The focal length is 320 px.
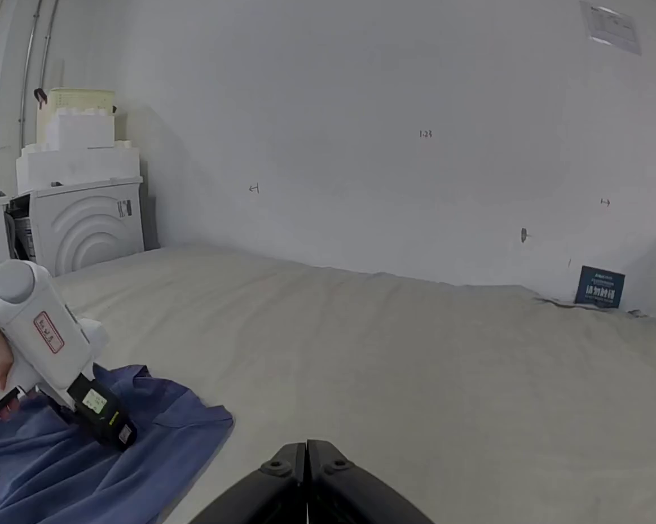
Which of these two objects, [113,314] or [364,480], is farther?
[113,314]

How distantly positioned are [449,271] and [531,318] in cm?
37.4

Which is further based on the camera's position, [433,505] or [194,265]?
[194,265]

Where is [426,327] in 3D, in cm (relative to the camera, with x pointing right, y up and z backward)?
(19.6, -12.6, -61.1)

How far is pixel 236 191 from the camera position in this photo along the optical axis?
50.10 inches

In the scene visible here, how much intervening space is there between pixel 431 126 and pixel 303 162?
462 millimetres

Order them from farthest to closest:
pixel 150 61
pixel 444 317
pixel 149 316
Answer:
pixel 150 61 > pixel 444 317 > pixel 149 316

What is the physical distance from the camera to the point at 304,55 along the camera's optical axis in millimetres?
1042

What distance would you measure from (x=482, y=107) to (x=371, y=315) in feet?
2.449

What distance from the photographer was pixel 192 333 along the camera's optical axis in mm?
538

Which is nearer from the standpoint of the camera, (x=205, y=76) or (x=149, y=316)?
(x=149, y=316)

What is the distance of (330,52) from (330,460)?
1.231 metres

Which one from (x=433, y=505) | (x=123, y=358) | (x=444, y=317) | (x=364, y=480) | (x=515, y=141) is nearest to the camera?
(x=364, y=480)

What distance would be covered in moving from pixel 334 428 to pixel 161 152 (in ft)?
5.065

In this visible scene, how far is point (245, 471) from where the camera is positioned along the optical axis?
261 millimetres

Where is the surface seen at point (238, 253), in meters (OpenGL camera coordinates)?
(-0.342, 0.036, -1.200)

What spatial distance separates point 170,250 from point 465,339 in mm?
1162

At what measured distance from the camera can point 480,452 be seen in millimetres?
286

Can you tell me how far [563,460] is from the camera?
9.92 inches

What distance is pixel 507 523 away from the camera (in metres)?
0.194

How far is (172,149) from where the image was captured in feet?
4.480

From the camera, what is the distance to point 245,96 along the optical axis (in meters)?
1.168

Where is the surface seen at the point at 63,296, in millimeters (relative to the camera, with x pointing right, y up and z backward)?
(-724, -69, -680)
